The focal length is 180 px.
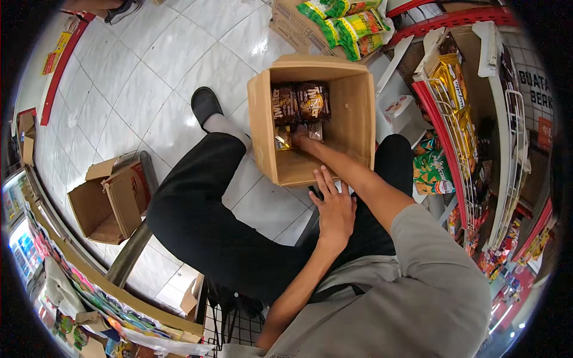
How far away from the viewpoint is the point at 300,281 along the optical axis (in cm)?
34.7

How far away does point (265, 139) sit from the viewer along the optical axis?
16.69 inches

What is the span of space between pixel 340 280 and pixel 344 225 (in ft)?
0.53

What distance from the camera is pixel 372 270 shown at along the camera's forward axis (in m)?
0.39

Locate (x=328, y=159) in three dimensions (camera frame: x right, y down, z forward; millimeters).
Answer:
(114, -50, 473)

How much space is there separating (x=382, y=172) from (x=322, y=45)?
50.7 cm

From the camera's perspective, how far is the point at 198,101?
27.17 inches

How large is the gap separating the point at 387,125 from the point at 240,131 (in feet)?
2.11

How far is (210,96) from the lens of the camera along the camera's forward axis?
0.69m

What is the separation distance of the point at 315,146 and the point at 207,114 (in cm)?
48.7

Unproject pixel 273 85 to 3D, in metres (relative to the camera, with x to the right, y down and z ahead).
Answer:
(-0.038, -0.328, 0.592)

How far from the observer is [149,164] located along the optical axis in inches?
27.77

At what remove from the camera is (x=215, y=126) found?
0.69 meters

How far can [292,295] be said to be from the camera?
348 mm

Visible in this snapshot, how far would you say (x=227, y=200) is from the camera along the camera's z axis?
0.87 m

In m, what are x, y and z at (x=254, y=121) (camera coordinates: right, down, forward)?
(-0.079, -0.148, 0.463)

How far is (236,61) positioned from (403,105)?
744 mm
